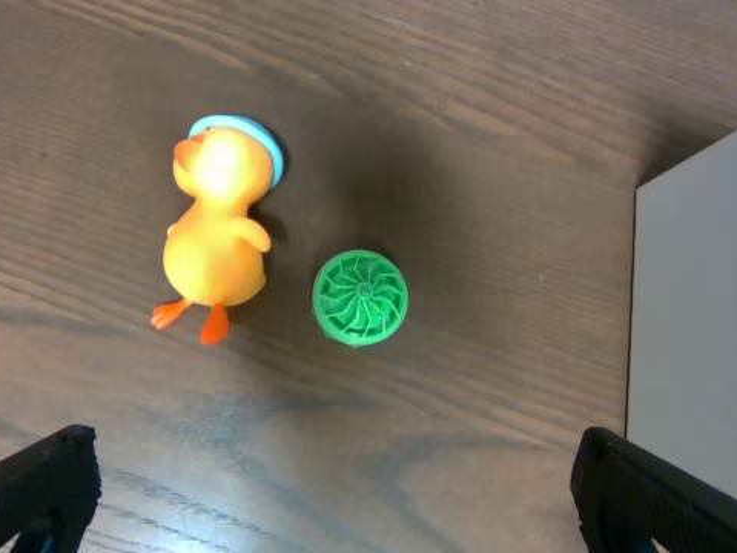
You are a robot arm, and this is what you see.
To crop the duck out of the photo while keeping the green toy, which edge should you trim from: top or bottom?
top
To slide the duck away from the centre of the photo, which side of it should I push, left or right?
right
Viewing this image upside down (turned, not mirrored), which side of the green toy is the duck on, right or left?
right
